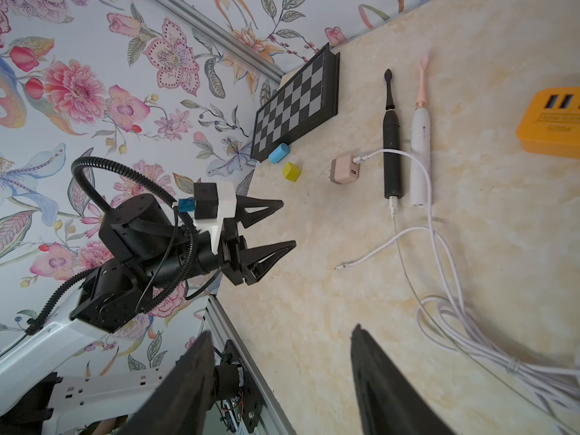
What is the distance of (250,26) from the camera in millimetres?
625

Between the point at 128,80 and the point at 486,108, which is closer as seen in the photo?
the point at 486,108

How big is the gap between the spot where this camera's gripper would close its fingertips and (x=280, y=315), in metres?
0.45

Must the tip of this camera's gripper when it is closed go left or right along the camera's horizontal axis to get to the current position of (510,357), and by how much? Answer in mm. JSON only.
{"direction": "right", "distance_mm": 207}

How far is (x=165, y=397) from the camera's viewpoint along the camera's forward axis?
0.215ft

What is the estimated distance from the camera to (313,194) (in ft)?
1.70

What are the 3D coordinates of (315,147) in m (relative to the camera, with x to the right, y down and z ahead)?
(0.056, -0.150, 0.549)

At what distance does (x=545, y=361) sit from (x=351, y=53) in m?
0.54

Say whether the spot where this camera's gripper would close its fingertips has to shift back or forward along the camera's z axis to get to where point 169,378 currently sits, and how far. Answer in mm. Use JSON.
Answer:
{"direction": "back", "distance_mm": 25}

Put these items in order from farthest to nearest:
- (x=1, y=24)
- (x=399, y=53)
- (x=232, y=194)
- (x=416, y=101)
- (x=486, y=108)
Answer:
(x=1, y=24) > (x=399, y=53) > (x=416, y=101) > (x=486, y=108) > (x=232, y=194)

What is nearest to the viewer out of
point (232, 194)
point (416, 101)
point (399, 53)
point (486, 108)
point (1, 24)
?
point (232, 194)

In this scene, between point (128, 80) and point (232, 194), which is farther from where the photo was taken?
point (128, 80)

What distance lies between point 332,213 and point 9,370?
482 mm

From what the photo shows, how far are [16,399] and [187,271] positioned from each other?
10.00 inches

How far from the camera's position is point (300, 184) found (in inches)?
22.14

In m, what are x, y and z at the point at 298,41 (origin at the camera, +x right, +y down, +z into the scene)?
(0.020, -0.429, 0.620)

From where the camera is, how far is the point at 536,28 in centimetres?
27.4

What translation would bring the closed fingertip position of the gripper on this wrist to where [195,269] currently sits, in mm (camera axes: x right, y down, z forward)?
(-121, 15, 218)

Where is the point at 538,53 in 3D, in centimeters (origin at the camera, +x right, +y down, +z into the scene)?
(27.1, -16.7, 26.8)

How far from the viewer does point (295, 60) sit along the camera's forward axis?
70.1cm

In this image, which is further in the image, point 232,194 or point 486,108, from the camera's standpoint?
point 486,108

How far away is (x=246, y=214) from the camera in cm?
37.0

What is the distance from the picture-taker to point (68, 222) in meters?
0.61

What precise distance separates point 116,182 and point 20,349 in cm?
45.5

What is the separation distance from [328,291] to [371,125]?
283 millimetres

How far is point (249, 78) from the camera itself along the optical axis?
0.78m

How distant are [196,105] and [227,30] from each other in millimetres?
213
